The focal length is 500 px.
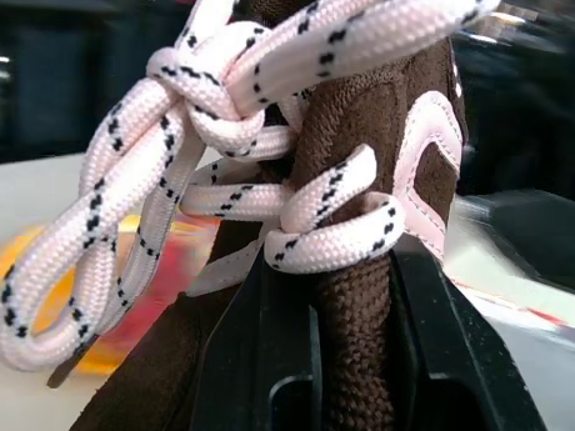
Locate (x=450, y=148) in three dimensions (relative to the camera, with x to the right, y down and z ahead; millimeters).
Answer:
(40, -17, 120)

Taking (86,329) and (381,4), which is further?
(86,329)

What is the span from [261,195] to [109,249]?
2.5cm

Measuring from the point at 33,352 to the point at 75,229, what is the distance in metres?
0.02

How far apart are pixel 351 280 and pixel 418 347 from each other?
13 mm

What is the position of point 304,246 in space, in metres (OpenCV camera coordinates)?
(0.002, 0.004, 0.065)

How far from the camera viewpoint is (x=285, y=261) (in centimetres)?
6.7

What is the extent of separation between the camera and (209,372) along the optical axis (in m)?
0.06

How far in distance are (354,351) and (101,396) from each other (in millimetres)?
41

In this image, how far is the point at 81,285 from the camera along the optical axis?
0.08 m

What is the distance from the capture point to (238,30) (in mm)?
75

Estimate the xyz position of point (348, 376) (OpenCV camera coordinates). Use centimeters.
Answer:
(0.8, 2.1, 6.3)

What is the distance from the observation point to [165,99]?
72 millimetres

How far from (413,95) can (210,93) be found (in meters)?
0.04

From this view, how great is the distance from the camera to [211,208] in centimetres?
8.3

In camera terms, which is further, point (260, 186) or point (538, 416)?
point (260, 186)

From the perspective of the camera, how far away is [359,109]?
74mm

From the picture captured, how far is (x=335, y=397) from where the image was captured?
63 millimetres

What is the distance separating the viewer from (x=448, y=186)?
125 millimetres
